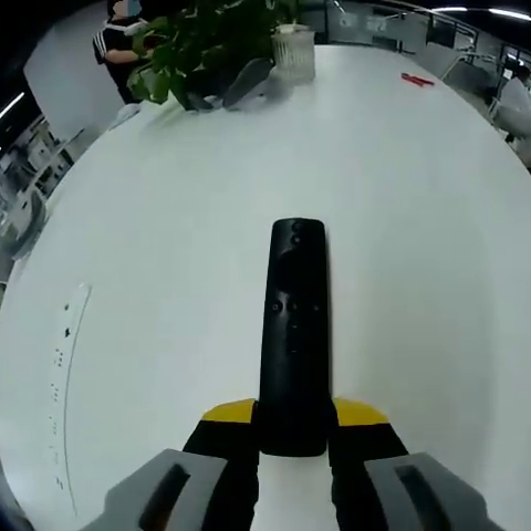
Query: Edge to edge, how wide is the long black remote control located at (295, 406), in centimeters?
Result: 4 cm
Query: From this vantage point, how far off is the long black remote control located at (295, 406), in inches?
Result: 4 in
